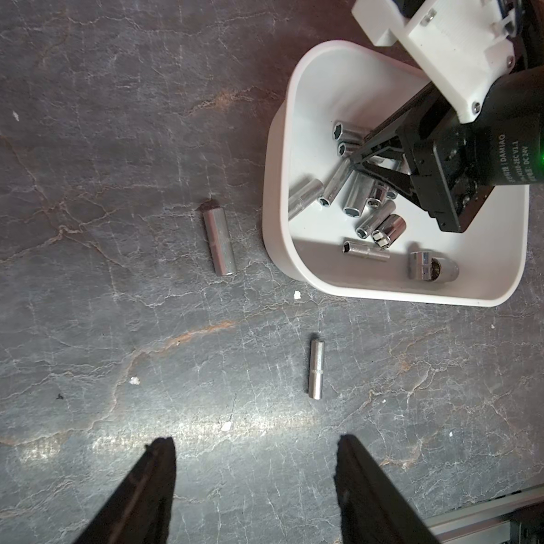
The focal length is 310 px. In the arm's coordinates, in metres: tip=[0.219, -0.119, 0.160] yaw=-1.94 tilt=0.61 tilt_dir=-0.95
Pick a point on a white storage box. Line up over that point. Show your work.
White storage box: pixel (390, 293)
Spot straight below the gripper: (183, 351)
Gap right in the picture ≈ 0.135 m
Gap up in the picture ≈ 0.041 m
Picture right, in the arm's axes = (cos(yaw), sin(yaw)) = (cos(-1.94), sin(-1.94)) = (-0.361, -0.933)
Picture up, in the arm's axes = (-sin(yaw), cos(yaw)) = (0.933, -0.361)
Move = gap right × picture right + gap up × picture up = 0.135 × (-0.361, -0.933) + 0.041 × (0.933, -0.361) = (-0.010, -0.141) m
New position = tip + move = (0.219, -0.119) + (-0.010, -0.141) = (0.209, -0.260) m
Distance to move = √((-0.010)² + (-0.141)²) = 0.141 m
Lined up to begin with (within 0.02 m)? 0.141 ≥ 0.02, so no
